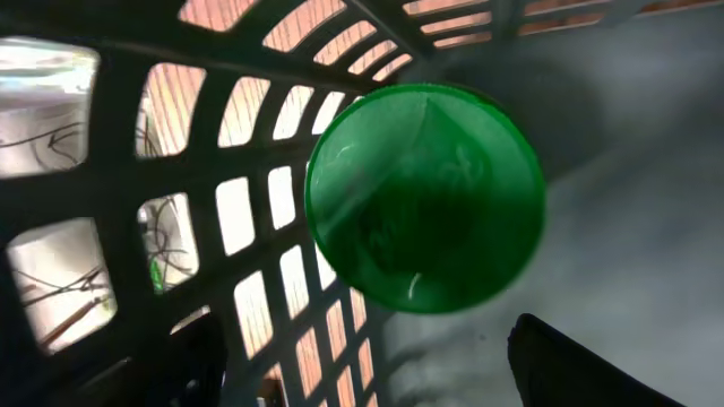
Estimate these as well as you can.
So how far away from us is the round green plastic lid in this picture, in centimetres? The round green plastic lid sits about 9.8 cm away.
Determine whether the round green plastic lid is wider than 3 cm. Answer yes or no. Yes.
